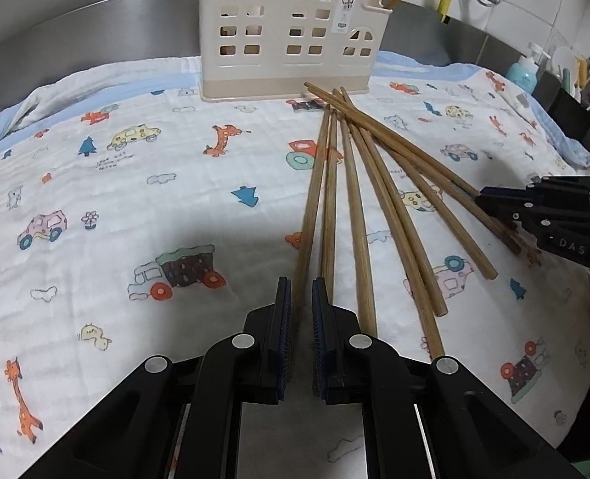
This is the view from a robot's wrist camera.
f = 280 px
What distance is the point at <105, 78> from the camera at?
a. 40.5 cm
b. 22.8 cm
b.
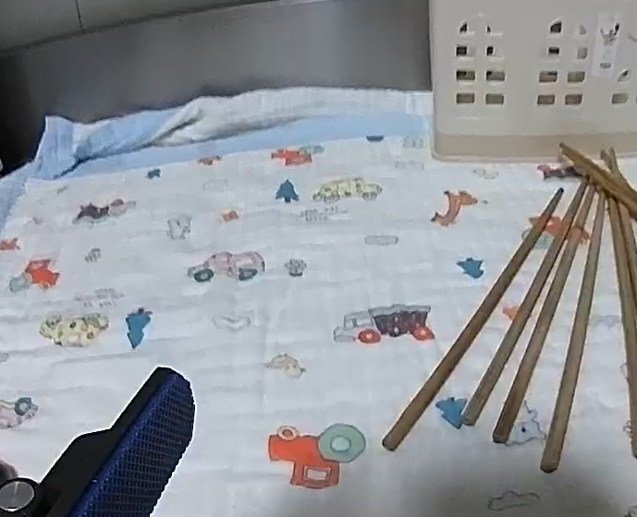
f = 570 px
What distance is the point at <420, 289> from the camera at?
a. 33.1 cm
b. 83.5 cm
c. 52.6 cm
a.
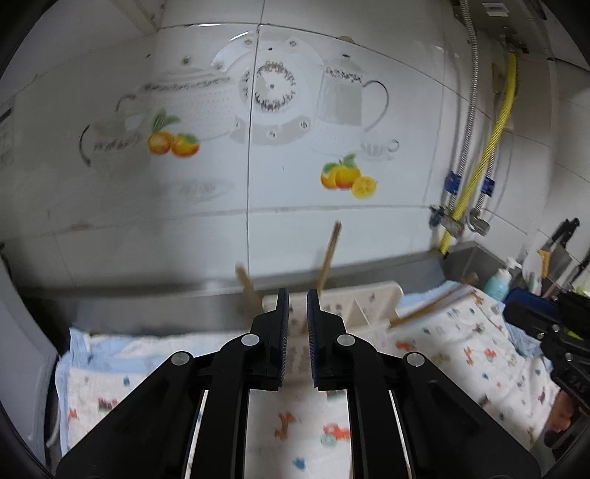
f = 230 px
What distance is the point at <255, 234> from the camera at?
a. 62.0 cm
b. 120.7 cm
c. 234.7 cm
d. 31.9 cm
d.
